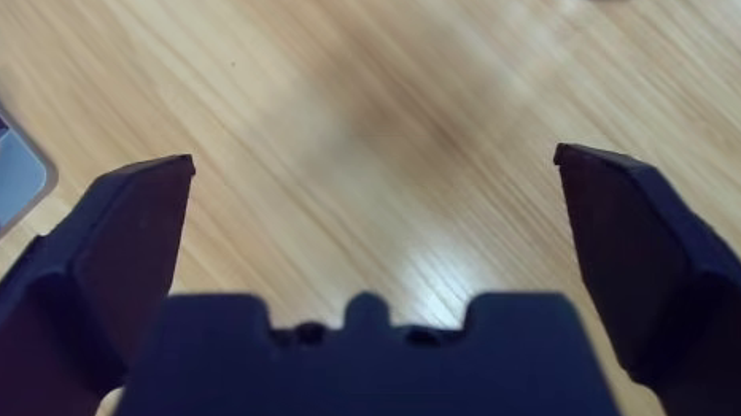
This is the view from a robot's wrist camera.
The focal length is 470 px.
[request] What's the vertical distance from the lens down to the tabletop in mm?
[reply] 260 mm
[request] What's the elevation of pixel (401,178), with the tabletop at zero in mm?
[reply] 0 mm
